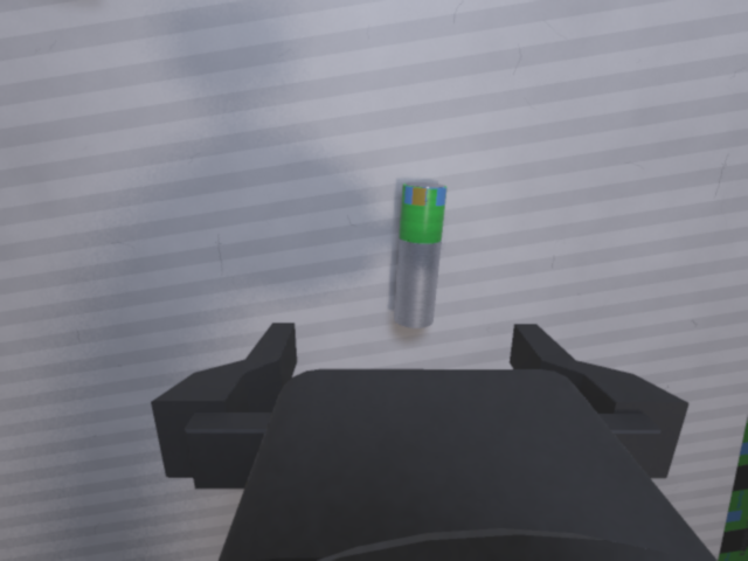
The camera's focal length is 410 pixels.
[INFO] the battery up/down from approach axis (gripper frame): 10 millimetres up
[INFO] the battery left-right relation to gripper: right
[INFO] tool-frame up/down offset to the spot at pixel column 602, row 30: 106 millimetres up
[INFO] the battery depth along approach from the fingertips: 71 millimetres
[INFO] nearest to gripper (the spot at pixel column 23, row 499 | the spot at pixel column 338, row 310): the spot at pixel column 338, row 310
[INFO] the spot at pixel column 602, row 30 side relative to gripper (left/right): right
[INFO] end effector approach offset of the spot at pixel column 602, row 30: 95 millimetres
